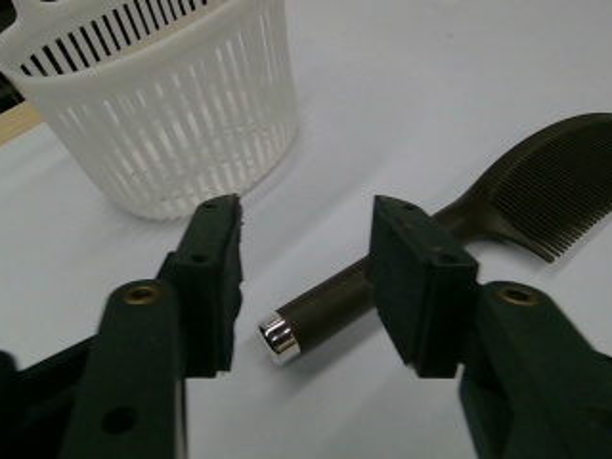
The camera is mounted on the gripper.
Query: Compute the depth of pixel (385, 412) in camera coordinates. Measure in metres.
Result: 0.147 metres
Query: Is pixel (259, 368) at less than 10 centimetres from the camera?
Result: no
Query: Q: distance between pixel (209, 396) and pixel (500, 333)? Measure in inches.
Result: 4.8 inches
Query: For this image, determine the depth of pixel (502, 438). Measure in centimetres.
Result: 6.4 centimetres
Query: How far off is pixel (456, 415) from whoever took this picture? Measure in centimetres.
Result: 14.4 centimetres
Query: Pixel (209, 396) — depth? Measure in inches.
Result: 6.1 inches
